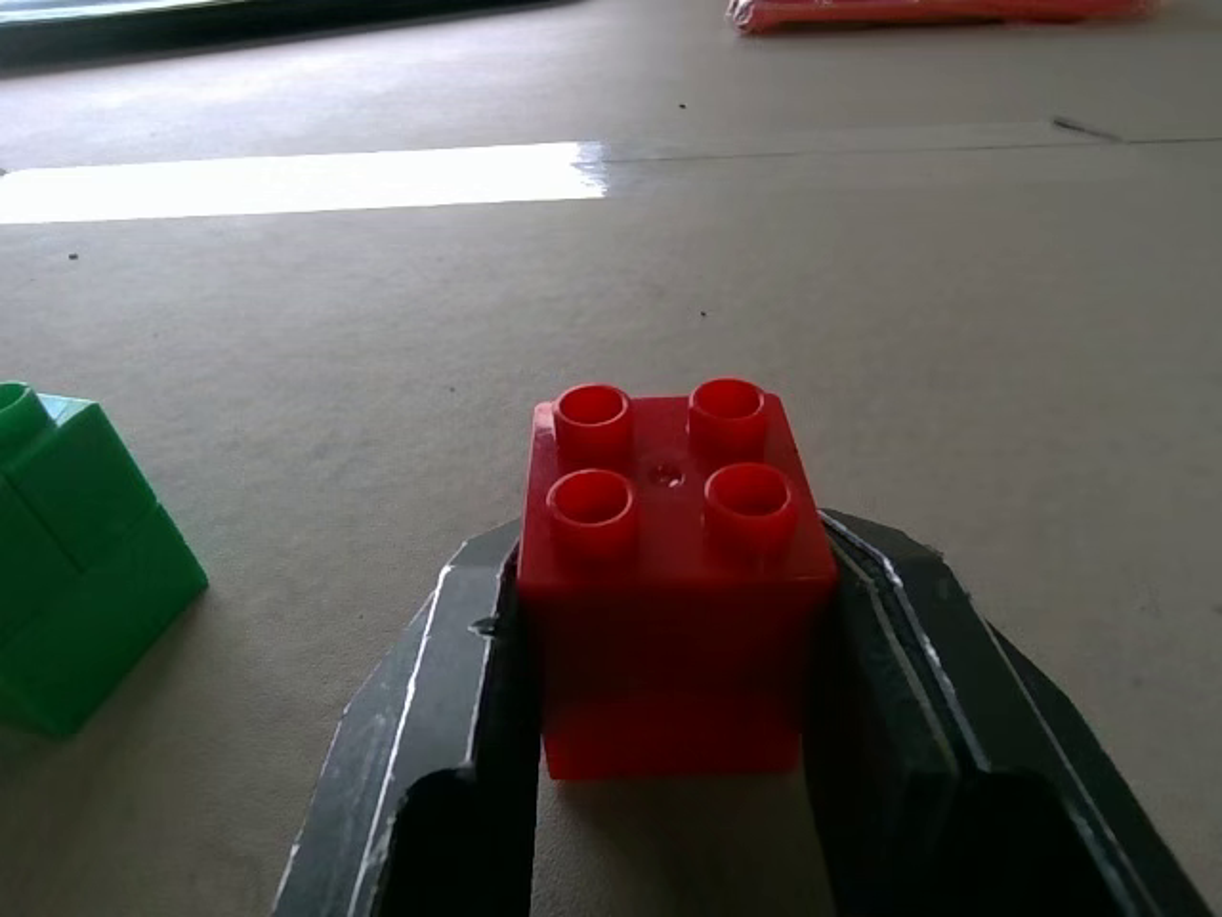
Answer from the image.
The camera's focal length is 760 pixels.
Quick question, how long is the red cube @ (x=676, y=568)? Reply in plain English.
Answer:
0.044 metres, roughly.
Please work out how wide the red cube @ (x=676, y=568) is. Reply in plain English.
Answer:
0.030 metres or so.
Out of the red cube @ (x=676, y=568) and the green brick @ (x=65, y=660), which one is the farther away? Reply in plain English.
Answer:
It would be the green brick.
